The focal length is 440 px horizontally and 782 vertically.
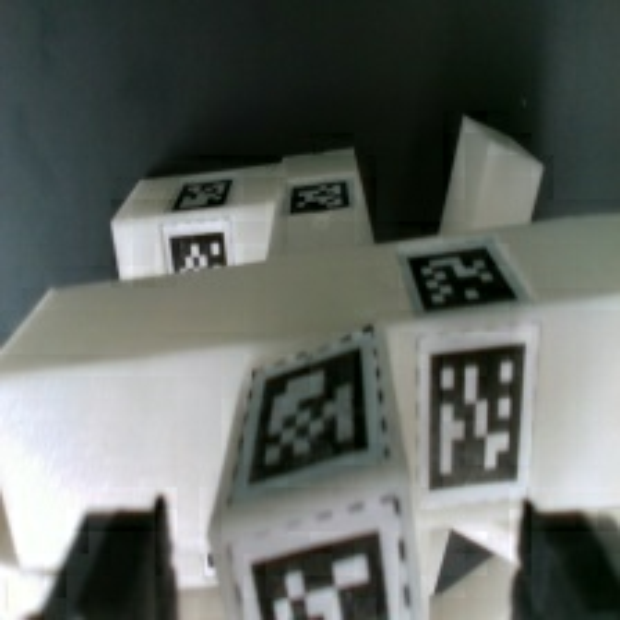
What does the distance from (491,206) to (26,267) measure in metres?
0.192

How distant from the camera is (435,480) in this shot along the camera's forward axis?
9.8 cm

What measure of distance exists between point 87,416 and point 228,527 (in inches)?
1.85

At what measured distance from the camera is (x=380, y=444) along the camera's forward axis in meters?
0.065

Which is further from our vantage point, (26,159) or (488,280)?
(26,159)

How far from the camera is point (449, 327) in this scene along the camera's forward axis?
9.0 cm

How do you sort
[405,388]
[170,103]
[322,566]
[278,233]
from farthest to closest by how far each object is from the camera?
[170,103]
[278,233]
[405,388]
[322,566]

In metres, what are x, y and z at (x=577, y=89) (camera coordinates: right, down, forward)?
(0.106, -0.049, 0.177)

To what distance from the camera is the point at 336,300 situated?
9.8 cm

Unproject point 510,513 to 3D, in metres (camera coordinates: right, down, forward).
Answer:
(0.044, 0.027, 0.100)

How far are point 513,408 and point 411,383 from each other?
0.073ft

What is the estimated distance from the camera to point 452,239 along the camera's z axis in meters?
0.114

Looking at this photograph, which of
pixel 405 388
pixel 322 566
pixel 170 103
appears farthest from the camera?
pixel 170 103

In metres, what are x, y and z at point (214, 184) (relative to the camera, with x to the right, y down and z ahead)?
(-0.039, -0.027, 0.172)

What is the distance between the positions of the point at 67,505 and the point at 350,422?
0.069 metres

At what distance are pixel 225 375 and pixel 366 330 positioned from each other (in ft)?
0.098

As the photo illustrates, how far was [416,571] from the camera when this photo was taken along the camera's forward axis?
0.064 m

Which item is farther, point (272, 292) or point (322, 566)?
point (272, 292)

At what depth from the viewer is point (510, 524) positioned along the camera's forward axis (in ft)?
0.335

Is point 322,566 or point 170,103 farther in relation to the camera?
point 170,103

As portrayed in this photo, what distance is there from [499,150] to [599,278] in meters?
0.065

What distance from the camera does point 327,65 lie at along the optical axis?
0.174 m

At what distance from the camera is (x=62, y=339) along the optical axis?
99 mm
